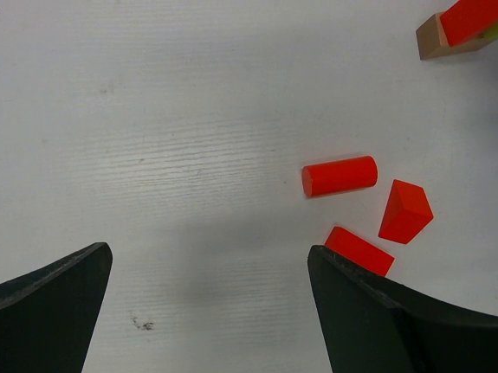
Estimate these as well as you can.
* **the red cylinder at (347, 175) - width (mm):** 23
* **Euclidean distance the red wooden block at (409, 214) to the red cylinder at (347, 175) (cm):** 5.5
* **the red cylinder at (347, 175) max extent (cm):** 5.4
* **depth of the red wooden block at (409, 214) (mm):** 247
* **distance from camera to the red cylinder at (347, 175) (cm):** 24.4
